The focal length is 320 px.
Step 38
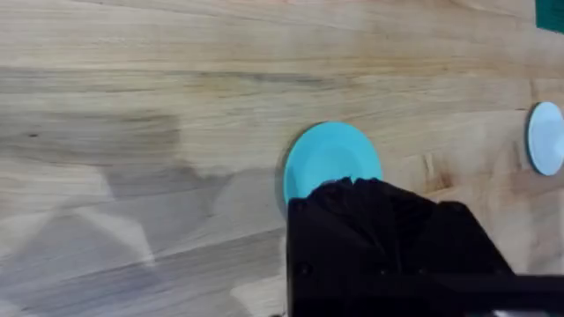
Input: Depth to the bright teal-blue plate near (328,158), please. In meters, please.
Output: 0.303 metres
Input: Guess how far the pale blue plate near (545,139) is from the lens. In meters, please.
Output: 0.498 metres
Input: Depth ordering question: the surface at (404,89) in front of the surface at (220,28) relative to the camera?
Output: no
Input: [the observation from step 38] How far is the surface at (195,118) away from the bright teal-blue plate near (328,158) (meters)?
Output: 0.127 metres
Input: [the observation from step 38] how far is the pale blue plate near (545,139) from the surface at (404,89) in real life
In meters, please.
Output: 0.310 metres
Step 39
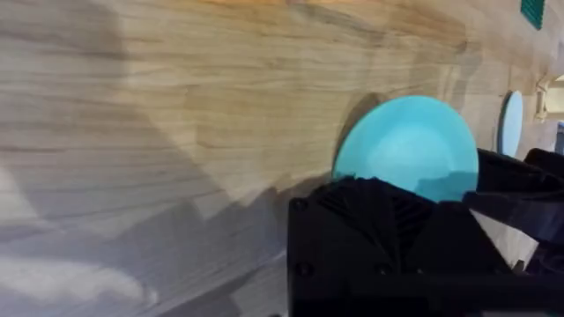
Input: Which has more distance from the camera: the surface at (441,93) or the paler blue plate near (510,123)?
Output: the paler blue plate near (510,123)
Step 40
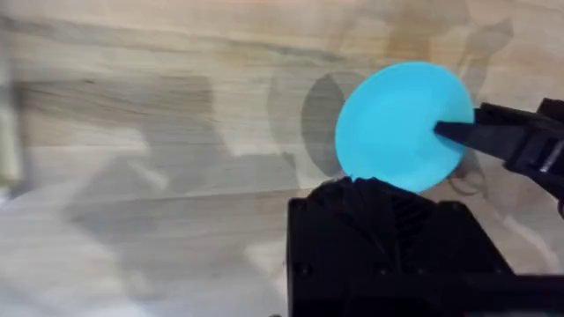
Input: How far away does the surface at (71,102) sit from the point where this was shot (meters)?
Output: 0.241 metres
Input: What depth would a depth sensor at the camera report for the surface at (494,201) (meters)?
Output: 0.433 metres
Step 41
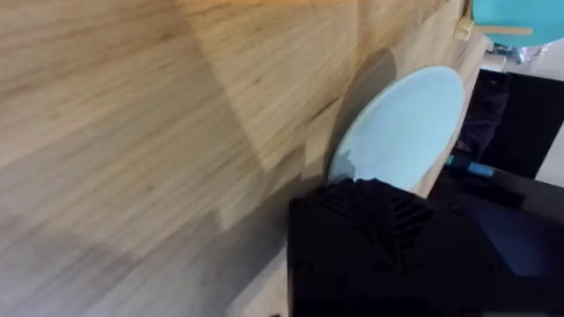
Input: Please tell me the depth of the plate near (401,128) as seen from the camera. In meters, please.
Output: 0.195 metres
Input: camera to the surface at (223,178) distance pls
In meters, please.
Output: 0.114 metres
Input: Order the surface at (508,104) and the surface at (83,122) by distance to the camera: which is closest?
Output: the surface at (83,122)
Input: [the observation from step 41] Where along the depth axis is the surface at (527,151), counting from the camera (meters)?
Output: 1.860 metres
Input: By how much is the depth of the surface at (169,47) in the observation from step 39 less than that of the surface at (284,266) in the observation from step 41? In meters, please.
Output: 0.064 metres
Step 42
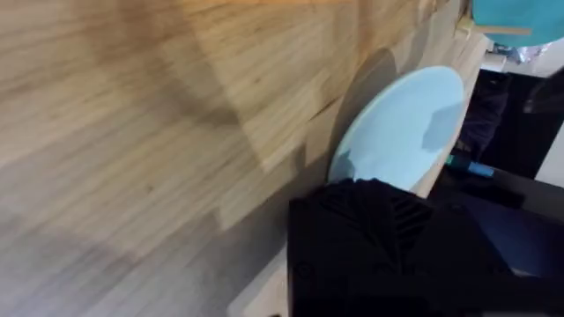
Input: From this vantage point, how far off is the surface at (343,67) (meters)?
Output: 0.164 metres
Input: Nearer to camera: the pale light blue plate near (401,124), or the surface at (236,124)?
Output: the surface at (236,124)
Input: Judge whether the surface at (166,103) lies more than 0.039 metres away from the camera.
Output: yes
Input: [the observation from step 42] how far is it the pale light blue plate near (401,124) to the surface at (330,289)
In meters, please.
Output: 0.116 metres
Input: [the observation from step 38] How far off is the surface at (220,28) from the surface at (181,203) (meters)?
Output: 0.144 metres
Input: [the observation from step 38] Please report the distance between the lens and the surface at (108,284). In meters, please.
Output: 0.218 metres
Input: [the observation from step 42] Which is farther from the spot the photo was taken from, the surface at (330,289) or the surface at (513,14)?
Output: the surface at (513,14)
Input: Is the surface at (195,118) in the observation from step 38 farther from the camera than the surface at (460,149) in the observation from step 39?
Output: yes
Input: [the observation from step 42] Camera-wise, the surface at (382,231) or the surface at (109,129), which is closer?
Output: the surface at (109,129)
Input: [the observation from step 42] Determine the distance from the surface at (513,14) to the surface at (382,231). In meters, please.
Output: 0.338 metres
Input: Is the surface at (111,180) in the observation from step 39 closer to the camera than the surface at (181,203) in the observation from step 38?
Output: yes
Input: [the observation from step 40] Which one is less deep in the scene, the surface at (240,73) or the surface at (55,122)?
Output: the surface at (55,122)
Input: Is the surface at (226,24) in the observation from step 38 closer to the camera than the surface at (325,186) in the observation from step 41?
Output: no
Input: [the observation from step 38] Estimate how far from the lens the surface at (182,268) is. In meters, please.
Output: 0.242 metres
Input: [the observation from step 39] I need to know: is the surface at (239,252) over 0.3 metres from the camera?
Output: no
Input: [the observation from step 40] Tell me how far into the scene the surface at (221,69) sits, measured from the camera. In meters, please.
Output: 0.280 metres
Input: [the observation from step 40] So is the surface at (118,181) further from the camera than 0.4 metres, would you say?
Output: no
